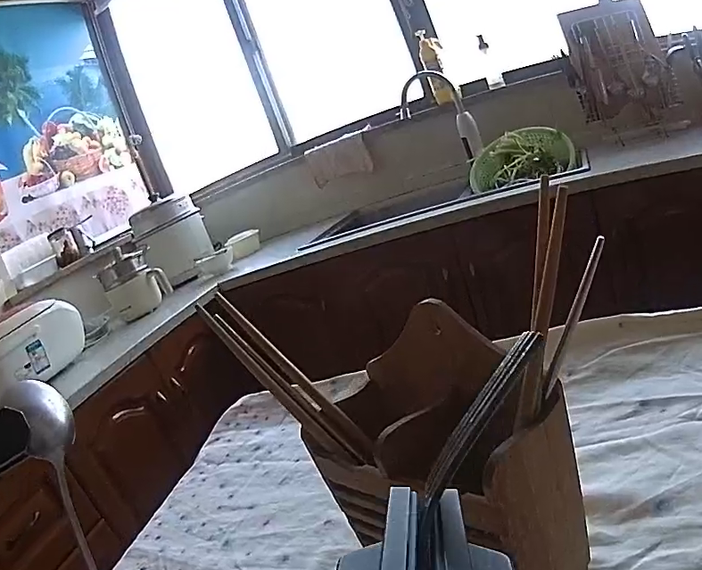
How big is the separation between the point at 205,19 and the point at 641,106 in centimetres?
175.9

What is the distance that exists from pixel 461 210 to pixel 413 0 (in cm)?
102.9

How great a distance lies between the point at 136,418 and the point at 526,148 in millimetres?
1243

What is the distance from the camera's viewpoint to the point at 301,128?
2.184 meters

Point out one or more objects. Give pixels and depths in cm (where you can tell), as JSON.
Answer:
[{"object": "fork", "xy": [485, 414]}, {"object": "wooden holder", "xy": [530, 499], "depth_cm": 23.5}]

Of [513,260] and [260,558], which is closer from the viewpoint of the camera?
[260,558]

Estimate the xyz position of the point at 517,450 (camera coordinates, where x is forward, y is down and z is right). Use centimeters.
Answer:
(23.0, 7.3, 7.4)

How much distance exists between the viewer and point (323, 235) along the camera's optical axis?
166.5 centimetres

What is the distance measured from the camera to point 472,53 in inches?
69.65

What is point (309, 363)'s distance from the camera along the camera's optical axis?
1.601 metres

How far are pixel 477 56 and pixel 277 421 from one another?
1552 millimetres

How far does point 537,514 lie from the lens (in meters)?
0.241

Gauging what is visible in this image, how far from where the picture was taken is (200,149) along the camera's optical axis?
2.367m

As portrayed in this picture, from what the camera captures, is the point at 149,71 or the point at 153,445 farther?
the point at 149,71

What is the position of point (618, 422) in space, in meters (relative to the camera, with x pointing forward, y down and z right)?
(0.411, 0.112, 0.224)

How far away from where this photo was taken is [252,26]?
209.0cm

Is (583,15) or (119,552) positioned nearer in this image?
(119,552)

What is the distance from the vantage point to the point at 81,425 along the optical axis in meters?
1.099
